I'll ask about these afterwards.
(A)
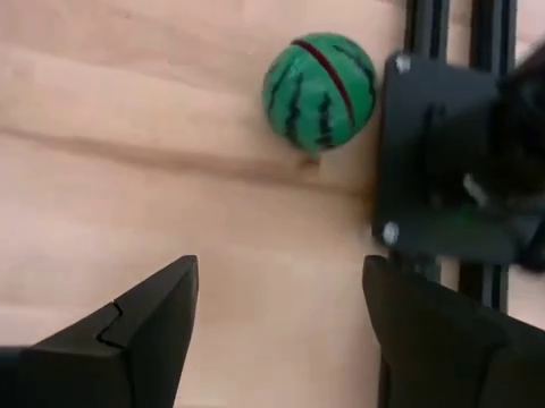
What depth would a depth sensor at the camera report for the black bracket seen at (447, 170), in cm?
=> Roughly 21.3cm
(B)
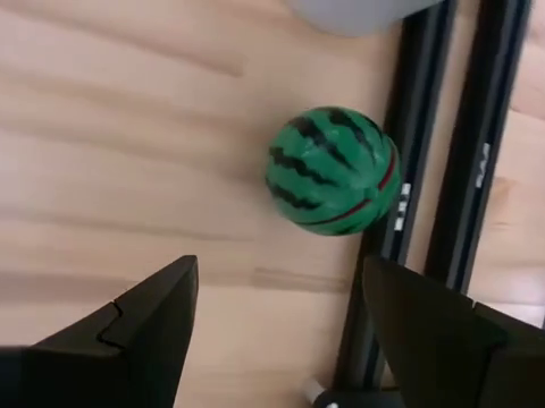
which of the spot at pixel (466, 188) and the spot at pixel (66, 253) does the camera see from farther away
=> The spot at pixel (466, 188)
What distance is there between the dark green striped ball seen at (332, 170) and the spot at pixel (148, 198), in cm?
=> Roughly 9.1cm
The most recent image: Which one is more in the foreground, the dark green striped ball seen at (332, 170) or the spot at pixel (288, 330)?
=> The dark green striped ball seen at (332, 170)
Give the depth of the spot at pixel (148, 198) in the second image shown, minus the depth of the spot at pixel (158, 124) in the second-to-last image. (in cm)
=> -3.0cm
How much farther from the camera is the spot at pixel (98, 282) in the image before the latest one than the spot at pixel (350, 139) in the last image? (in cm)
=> 3.5cm
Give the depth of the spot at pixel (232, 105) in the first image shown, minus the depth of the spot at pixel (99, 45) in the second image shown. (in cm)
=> 5.7cm
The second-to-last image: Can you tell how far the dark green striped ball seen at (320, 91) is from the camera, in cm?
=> Roughly 19.2cm
